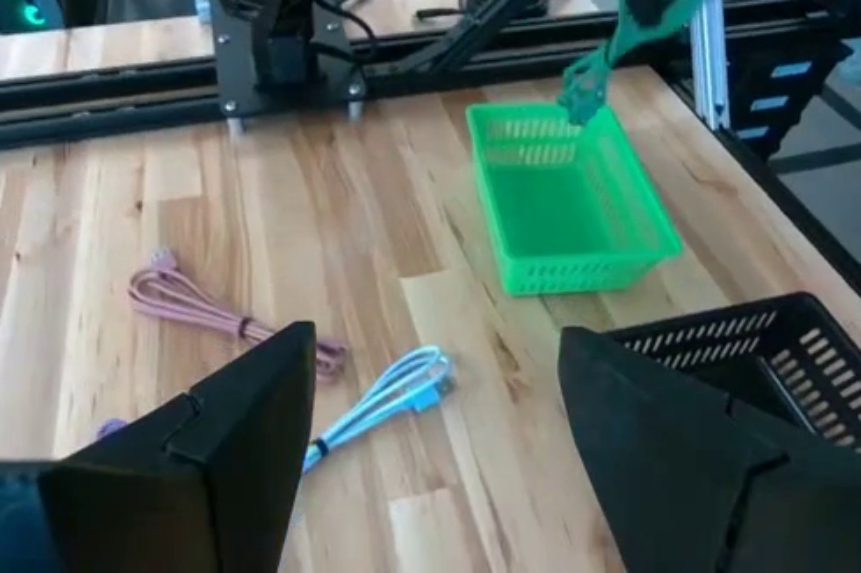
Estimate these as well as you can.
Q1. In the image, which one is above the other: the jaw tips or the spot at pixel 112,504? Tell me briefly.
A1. In the image, the jaw tips are above the spot at pixel 112,504.

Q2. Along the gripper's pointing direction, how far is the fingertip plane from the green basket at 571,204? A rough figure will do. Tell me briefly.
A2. Close to 35 cm.

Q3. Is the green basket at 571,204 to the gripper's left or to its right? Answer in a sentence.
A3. For the green basket at 571,204, it's right.

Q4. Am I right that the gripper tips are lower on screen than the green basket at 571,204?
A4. Yes.

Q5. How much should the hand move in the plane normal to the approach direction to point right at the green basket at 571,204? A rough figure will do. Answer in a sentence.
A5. It's 13 cm right and 6 cm down in the gripper's frame.

